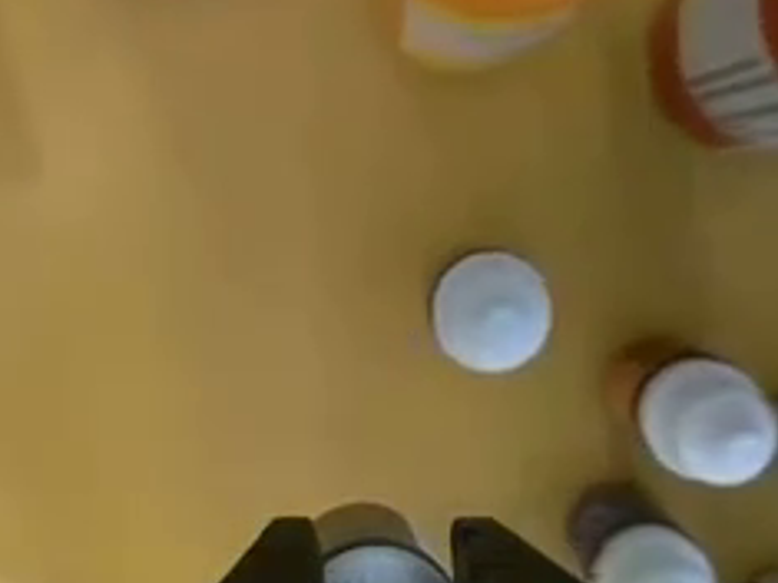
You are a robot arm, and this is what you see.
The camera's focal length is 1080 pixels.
### Suppose the yellow tray located at x=1, y=230 moved straight down the image without any sideways drift. Would it end up in the left half of the frame?
A. no B. yes
B. yes

### If this photo were printed and then turned round through a half circle, which side would the yellow tray located at x=1, y=230 be on, left or right?
A. right B. left
A. right

